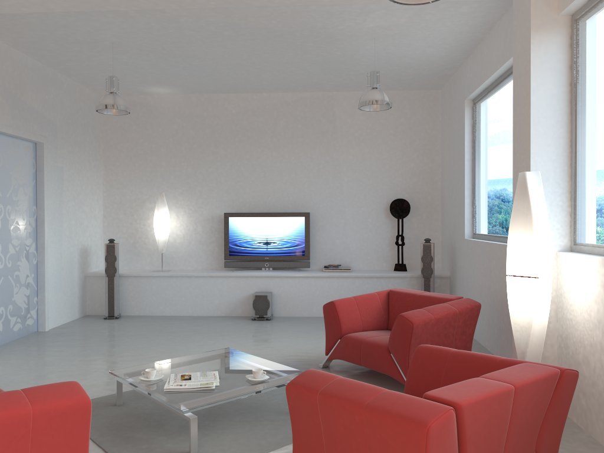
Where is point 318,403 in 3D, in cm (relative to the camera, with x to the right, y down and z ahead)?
(8, 82, 242)

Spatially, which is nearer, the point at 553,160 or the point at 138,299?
the point at 553,160

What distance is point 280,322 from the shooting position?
742 cm

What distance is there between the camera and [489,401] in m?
2.14

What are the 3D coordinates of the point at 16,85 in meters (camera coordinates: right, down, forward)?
(-3.42, -1.70, 6.28)

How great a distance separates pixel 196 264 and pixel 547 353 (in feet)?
19.0

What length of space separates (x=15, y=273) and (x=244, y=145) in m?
3.81

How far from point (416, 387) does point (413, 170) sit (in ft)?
18.6

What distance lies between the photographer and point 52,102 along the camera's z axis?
7.07 m

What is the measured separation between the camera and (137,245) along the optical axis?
28.2ft

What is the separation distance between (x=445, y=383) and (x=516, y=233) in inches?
50.9

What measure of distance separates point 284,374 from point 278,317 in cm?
387

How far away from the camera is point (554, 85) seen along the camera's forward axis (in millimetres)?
4003

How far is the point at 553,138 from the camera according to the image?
4009mm

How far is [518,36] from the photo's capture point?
168 inches

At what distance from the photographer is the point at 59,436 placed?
235 cm

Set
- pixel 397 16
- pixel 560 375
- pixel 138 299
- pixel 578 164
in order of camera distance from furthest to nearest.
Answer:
pixel 138 299 > pixel 397 16 > pixel 578 164 > pixel 560 375

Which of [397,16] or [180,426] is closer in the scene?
[180,426]

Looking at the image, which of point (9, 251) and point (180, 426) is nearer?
point (180, 426)

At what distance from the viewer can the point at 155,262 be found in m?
8.59

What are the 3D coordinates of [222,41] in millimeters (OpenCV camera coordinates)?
(-917, -2123, 6004)

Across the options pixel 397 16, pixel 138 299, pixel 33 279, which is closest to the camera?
pixel 397 16

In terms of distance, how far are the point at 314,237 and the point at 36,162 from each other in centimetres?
412
